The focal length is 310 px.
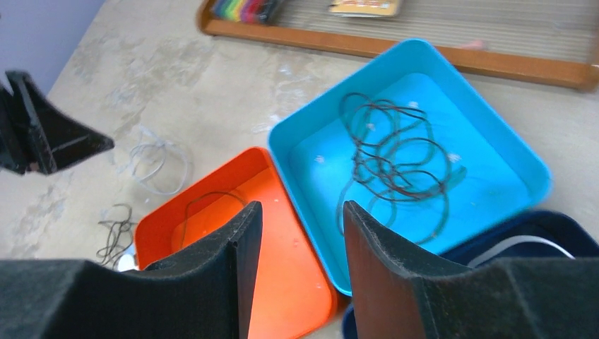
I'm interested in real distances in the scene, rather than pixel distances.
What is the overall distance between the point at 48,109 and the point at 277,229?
10.32 inches

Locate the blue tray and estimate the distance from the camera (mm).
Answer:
(508, 141), 248 mm

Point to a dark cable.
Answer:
[395,151]

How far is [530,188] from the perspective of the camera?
10.27 inches

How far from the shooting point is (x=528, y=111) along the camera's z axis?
11.30 inches

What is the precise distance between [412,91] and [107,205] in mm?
454

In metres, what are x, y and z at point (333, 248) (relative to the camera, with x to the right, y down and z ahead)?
(0.029, 0.075, 0.314)

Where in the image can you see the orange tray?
[282, 283]

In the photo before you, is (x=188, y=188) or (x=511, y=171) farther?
(x=188, y=188)

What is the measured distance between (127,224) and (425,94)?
16.70 inches

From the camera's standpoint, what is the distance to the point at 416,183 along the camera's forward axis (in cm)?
30.1

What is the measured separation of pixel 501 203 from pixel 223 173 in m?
0.273

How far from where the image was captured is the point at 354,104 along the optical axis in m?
0.340

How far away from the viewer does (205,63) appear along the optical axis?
18.77 inches

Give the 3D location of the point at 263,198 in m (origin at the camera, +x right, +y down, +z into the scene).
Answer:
(-0.049, 0.027, 0.359)

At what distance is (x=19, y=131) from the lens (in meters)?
0.292

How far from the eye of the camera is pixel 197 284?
0.061 metres

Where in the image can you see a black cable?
(221, 193)

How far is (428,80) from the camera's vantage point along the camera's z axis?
33.1cm

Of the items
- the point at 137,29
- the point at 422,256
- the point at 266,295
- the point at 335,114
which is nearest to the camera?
the point at 422,256

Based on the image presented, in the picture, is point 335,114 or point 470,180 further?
point 335,114
